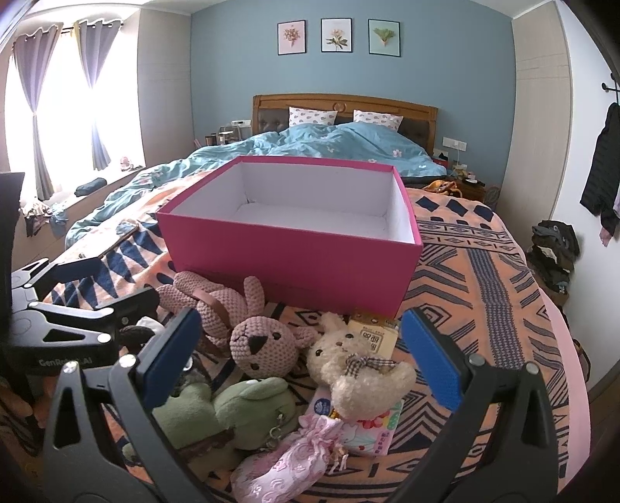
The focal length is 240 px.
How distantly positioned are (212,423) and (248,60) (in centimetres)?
292.4

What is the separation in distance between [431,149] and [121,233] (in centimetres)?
224.0

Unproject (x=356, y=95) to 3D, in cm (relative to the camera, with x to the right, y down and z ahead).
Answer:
(51.9, -136.4, 186.8)

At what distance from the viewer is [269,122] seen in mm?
2232

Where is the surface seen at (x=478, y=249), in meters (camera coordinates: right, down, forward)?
(0.331, 0.014, 0.354)

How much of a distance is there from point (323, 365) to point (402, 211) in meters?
0.222

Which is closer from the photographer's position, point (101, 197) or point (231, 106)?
point (101, 197)

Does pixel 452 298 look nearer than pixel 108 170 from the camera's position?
Yes

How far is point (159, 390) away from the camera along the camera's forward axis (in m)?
0.061

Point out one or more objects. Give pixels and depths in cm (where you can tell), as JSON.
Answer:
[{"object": "open pink box", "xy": [291, 248], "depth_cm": 22.7}, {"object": "printed tissue pack", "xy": [372, 430], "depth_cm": 13.4}, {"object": "pink satin pouch", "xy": [295, 457]}, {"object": "cream bear", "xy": [360, 368], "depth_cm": 15.0}, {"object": "pink knitted rabbit", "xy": [260, 341], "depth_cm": 17.1}, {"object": "yellow packet", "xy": [374, 331], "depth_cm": 21.6}]

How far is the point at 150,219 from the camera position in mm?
464

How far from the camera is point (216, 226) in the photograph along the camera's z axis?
0.235 meters

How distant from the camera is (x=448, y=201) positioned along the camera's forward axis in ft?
1.716

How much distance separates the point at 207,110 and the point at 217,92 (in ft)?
0.906

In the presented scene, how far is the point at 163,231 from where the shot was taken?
266mm

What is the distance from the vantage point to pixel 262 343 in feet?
0.560

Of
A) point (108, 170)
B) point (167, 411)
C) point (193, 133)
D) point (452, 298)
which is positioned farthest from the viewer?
point (193, 133)

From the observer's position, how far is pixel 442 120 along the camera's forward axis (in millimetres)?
1699
